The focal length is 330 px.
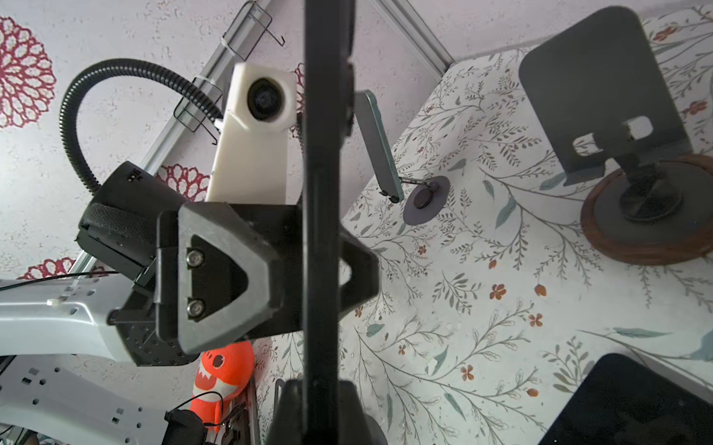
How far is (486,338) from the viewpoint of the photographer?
327 millimetres

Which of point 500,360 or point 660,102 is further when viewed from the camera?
point 500,360

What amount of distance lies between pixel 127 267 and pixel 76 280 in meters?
0.107

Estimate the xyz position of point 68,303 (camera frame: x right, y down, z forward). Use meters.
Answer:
(-0.247, 0.065, 0.254)

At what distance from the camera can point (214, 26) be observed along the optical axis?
1.894 feet

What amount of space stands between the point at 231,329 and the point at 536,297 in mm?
282

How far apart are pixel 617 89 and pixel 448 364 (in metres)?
0.254

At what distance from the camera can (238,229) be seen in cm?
12.5

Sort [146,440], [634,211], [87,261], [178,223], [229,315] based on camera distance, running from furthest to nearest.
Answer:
[87,261] → [146,440] → [634,211] → [178,223] → [229,315]

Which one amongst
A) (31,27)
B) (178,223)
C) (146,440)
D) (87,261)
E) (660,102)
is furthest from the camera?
(87,261)

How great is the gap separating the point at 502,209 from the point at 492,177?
5.7cm

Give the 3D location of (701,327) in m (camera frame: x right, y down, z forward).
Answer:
(0.214, 0.062, 0.232)

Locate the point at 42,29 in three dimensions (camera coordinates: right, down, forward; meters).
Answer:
(-0.533, -0.307, 0.485)

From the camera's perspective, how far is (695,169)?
267 mm

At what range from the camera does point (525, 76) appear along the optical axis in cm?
25.6

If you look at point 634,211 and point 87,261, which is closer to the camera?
point 634,211

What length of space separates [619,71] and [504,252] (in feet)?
0.599

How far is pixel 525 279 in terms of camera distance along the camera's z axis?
1.084ft

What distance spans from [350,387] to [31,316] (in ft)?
1.046

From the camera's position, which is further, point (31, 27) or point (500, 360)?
point (31, 27)

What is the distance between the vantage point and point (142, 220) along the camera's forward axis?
8.15 inches

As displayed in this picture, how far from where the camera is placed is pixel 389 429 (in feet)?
1.145

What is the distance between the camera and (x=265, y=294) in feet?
0.356
